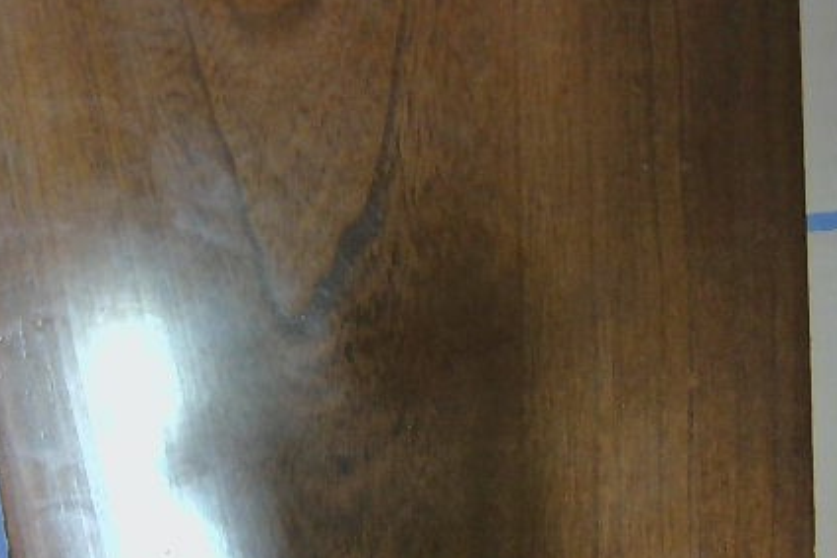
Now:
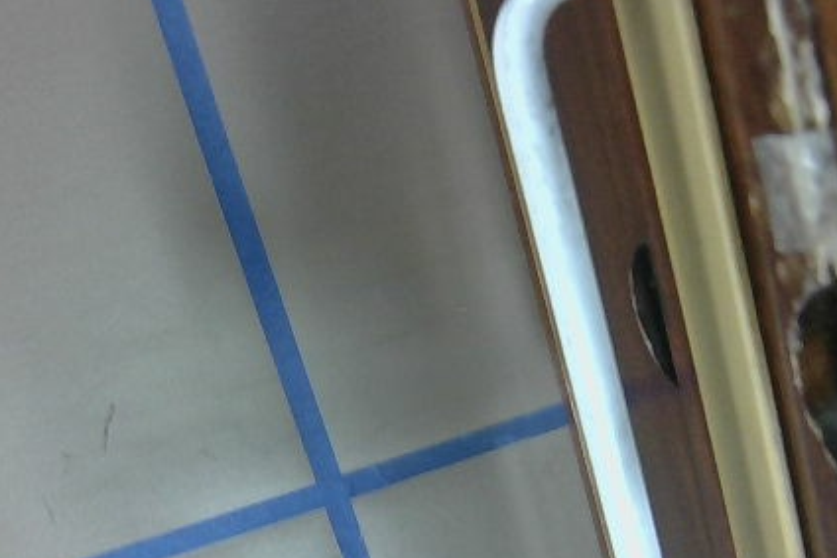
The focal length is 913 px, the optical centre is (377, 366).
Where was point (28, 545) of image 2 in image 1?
out of view
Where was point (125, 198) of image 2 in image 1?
out of view
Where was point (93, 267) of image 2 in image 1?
out of view
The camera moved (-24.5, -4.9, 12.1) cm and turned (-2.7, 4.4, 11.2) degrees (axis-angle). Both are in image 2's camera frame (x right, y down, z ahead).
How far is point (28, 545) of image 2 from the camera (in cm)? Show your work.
Same point in image 1: out of view, so can't triangulate
Depth by eye ≈ 33.8 cm
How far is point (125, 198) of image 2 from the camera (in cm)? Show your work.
Same point in image 1: out of view, so can't triangulate
Depth by eye ≈ 31.9 cm
